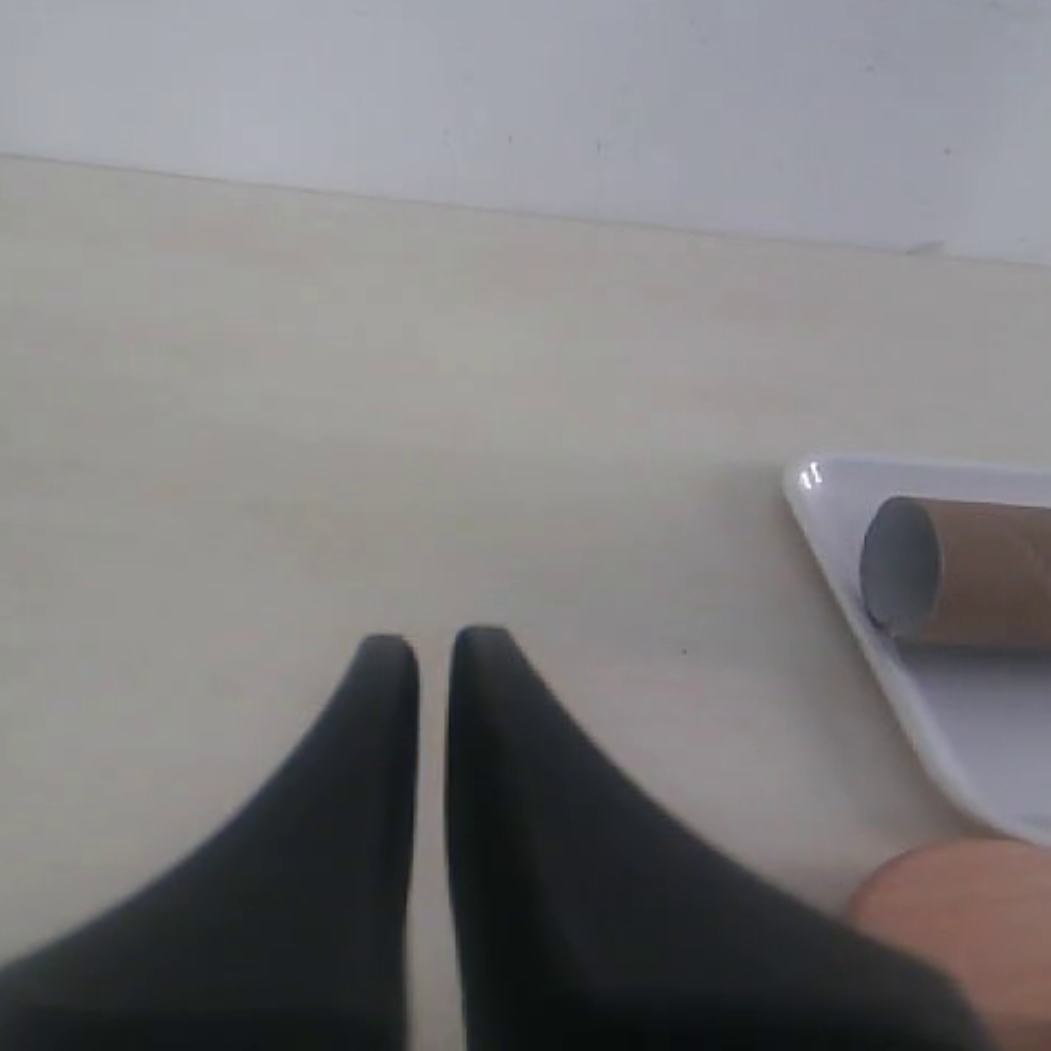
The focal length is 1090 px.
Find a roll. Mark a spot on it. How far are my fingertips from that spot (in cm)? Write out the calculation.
Where the fingertips would meet: pixel (449, 759), depth: about 12.0 cm
Roll: pixel (958, 574), depth: about 34.8 cm
Ahead = object depth - fingertip depth = 34.8 - 12.0 = 22.8 cm
Right of the fingertips: about 16.4 cm
Down from the fingertips: about 0.2 cm
Distance = sqrt(ahead^2 + right^2 + down^2) = sqrt(22.8^2 + 16.4^2 + 0.2^2) = 28.1 cm
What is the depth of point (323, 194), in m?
0.660
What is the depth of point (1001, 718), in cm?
36.4
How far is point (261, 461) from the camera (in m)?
0.432
